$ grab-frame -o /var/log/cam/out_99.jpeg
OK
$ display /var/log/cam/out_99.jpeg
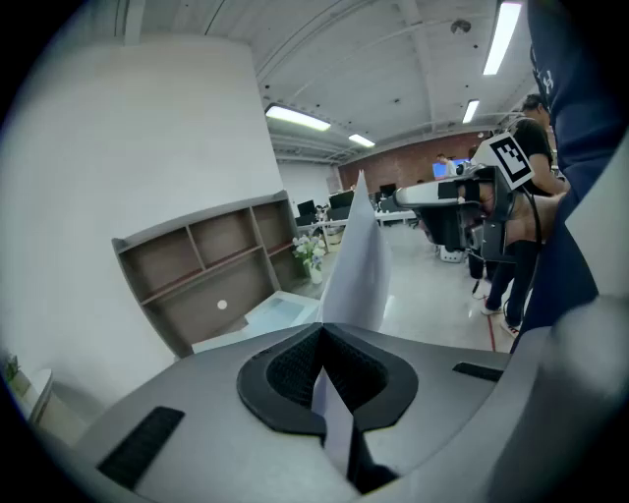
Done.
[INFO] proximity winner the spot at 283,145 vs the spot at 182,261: The spot at 182,261.
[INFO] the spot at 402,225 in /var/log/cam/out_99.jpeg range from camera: 4.38 m.
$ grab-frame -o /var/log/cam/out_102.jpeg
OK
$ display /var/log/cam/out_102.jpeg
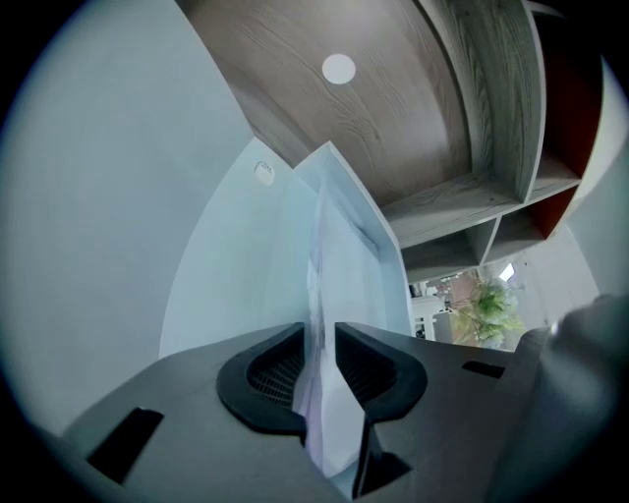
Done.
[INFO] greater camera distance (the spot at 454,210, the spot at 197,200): The spot at 454,210.
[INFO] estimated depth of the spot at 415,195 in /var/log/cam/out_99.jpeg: 0.16 m.
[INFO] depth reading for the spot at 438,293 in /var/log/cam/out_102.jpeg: 2.08 m.
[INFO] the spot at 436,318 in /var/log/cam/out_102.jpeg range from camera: 1.80 m.
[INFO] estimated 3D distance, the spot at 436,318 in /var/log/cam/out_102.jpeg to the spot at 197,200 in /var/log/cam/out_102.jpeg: 2.75 m.
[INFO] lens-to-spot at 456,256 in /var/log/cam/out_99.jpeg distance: 1.75 m.
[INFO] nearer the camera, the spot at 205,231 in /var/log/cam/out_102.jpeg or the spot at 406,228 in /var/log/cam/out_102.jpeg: The spot at 205,231 in /var/log/cam/out_102.jpeg.
